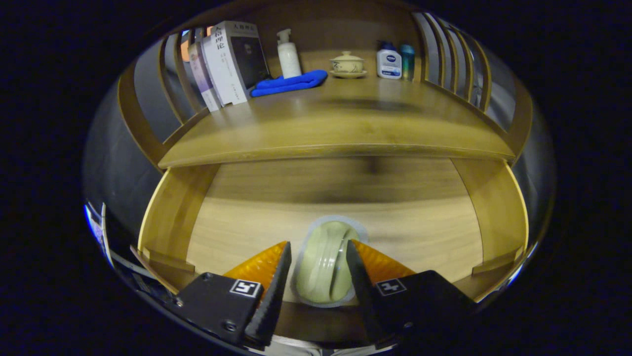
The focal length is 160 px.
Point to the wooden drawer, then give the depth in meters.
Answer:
(237, 233), 0.198 meters

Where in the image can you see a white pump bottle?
(289, 55)

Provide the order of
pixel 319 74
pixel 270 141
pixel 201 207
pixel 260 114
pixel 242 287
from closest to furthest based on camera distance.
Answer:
pixel 242 287, pixel 270 141, pixel 260 114, pixel 201 207, pixel 319 74

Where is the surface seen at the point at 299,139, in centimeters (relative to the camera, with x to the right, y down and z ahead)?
(-1.7, -3.7, 12.1)

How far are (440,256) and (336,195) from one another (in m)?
0.186

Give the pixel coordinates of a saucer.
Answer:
(348, 75)

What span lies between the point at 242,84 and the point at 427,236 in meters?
0.411

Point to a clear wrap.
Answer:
[323, 261]

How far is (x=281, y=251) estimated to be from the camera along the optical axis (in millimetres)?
115

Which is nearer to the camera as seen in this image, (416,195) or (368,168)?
(416,195)

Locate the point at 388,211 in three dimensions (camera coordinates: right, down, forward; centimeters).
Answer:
(9.2, 4.8, 19.7)

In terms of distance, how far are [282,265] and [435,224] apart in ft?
0.663

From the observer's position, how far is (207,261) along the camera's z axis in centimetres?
16.4

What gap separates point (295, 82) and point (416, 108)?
20.9 centimetres

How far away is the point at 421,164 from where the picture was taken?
24.4 centimetres

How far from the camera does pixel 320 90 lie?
222mm

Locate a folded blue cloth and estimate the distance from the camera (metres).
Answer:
(291,82), 0.233 metres

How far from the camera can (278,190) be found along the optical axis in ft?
0.801

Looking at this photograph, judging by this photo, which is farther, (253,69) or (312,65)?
(312,65)

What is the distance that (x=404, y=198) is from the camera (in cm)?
20.7

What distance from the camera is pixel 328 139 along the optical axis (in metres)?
0.117

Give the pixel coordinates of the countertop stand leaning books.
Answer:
(229, 62)

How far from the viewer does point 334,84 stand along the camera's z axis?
243 mm
